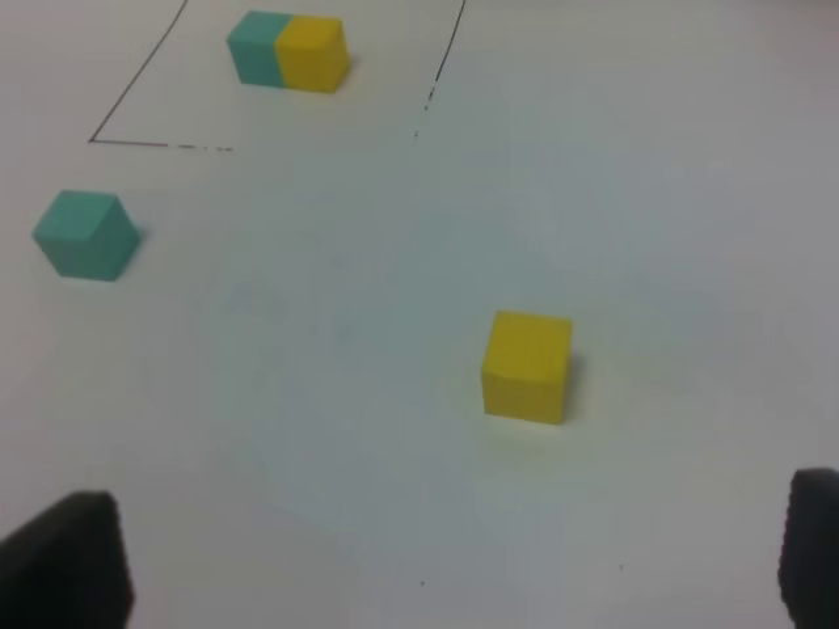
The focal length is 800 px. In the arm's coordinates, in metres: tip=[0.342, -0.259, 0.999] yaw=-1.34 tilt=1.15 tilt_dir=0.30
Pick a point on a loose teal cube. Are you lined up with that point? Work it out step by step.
Loose teal cube: pixel (85, 235)
Going straight down, the gripper lands: below the picture
Error right in the picture ~ -0.215 m
Error up in the picture ~ 0.298 m
Picture right, in the arm's axes = (cos(yaw), sin(yaw)) = (cos(-1.34), sin(-1.34)) = (0.229, -0.973)
Picture up, in the arm's axes = (-sin(yaw), cos(yaw)) = (0.973, 0.229)
Move = error right * picture right + error up * picture up = -0.215 * (0.229, -0.973) + 0.298 * (0.973, 0.229) = (0.241, 0.277) m
Goal = tip + move = (0.342, -0.259) + (0.241, 0.277) = (0.583, 0.018) m
Distance to move = sqrt(0.241**2 + 0.277**2) = 0.367 m
Lined up (within 0.02 m)? 0.367 >= 0.02, so no
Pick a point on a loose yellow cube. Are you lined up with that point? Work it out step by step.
Loose yellow cube: pixel (526, 366)
Going straight down, the gripper lands: below the picture
Error right in the picture ~ 0.031 m
Error up in the picture ~ 0.183 m
Picture right, in the arm's axes = (cos(yaw), sin(yaw)) = (cos(-1.34), sin(-1.34)) = (0.229, -0.973)
Picture up, in the arm's axes = (-sin(yaw), cos(yaw)) = (0.973, 0.229)
Move = error right * picture right + error up * picture up = 0.031 * (0.229, -0.973) + 0.183 * (0.973, 0.229) = (0.185, 0.012) m
Goal = tip + move = (0.342, -0.259) + (0.185, 0.012) = (0.527, -0.247) m
Distance to move = sqrt(0.185**2 + 0.012**2) = 0.185 m
Lined up (within 0.02 m)? 0.185 >= 0.02, so no
